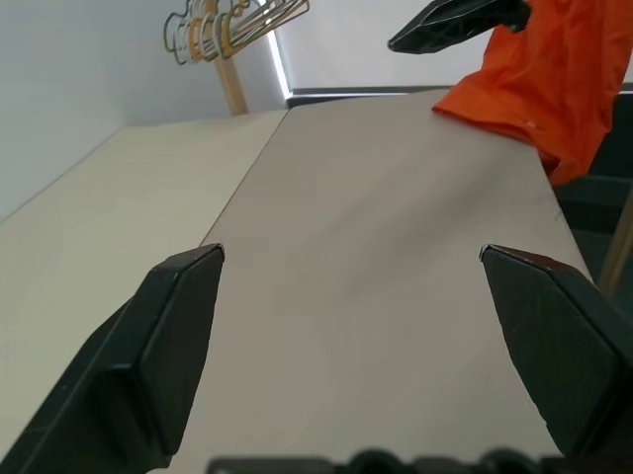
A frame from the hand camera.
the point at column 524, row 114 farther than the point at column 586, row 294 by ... 46.9 cm
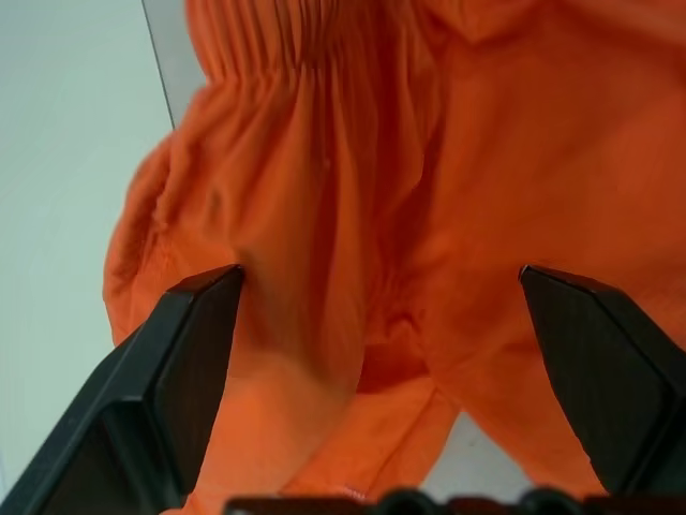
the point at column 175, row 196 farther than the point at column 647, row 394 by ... 4.0 cm
